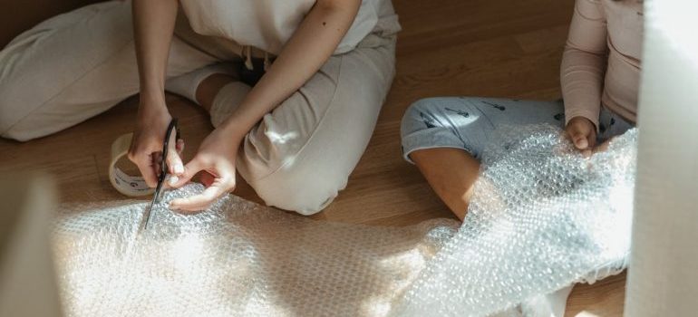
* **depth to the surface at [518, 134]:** 2.4 metres.
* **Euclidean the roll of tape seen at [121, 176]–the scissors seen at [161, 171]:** 0.2 metres.
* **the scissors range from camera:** 2.4 metres.
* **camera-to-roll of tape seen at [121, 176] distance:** 2.6 metres.
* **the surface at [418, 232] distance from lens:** 2.4 metres.
